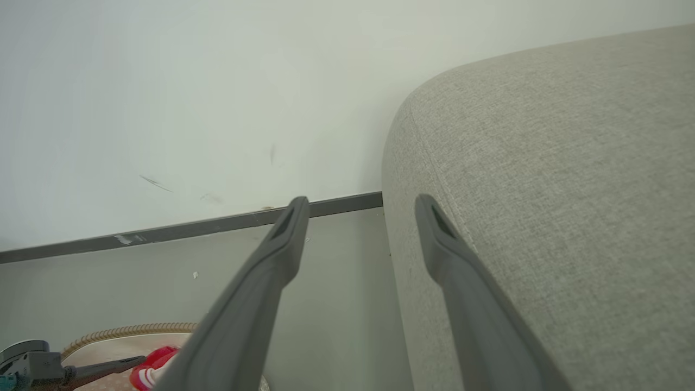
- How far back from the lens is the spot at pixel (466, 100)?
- 20.9 cm
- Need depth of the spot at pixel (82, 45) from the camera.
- 33.5 cm
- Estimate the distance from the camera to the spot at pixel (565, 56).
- 21.1 cm
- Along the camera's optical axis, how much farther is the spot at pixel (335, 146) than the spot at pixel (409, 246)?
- 27.2 cm
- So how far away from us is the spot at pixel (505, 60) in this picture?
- 24.1 cm
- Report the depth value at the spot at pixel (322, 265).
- 51.4 cm
